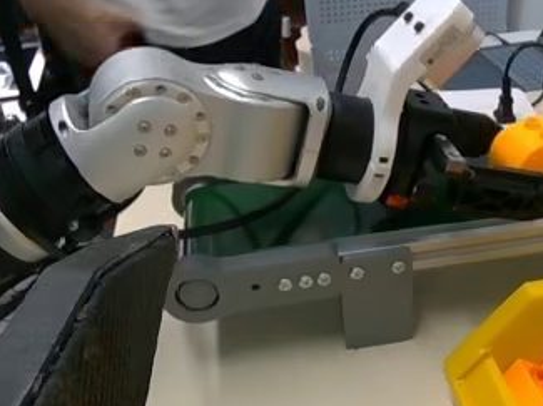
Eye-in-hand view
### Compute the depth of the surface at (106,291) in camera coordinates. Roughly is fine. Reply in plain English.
Roughly 77 millimeters.

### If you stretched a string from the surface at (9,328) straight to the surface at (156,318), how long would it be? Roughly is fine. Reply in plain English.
Around 26 millimeters, point to point.

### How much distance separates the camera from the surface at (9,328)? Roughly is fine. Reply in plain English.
About 72 millimeters.

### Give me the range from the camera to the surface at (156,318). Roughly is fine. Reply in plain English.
I'd estimate 95 millimeters.

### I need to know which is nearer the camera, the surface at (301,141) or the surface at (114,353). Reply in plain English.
The surface at (114,353) is in front.

